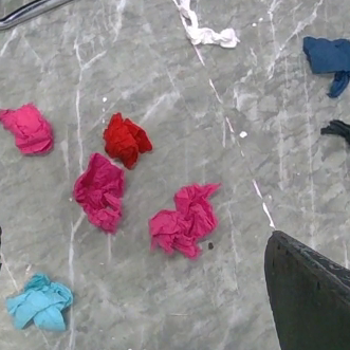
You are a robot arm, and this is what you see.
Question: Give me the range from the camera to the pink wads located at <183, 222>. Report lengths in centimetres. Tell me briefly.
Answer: About 35.8 cm from the camera.

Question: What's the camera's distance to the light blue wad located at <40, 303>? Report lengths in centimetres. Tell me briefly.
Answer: 31.7 cm.

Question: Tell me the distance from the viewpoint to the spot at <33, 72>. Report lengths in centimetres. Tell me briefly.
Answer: Roughly 39.6 cm.

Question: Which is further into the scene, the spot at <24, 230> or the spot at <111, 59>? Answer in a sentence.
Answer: I'd go with the spot at <111, 59>.

